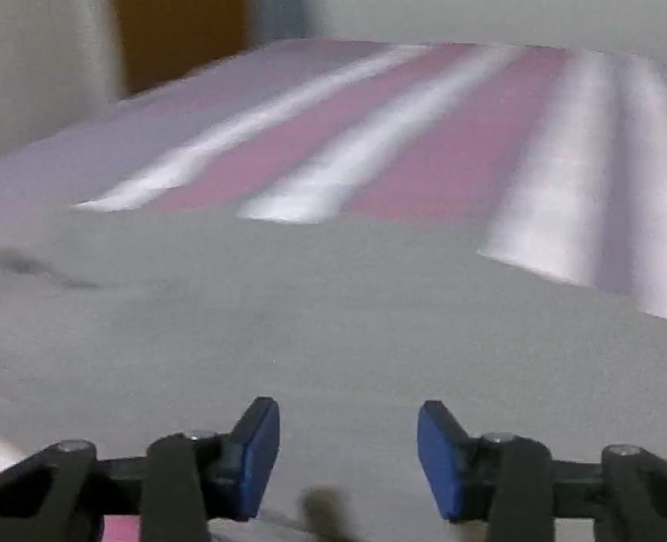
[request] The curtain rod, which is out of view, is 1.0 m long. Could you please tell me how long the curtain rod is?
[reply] 1.0 m
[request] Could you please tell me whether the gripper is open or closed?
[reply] The gripper is open, with a clear gap between its two fingers.
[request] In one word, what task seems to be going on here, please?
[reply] Bedmaking
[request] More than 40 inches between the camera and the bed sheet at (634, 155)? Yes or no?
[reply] No
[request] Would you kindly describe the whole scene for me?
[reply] A large, flat surface that looks like a bed is covered partly by plain grey fabric and partly by fabric with pink, white and purple-grey stripes. Two dark gripper fingers with blue inner faces reach in from the bottom of the view. A pale wall and a brown panel are visible in the background.
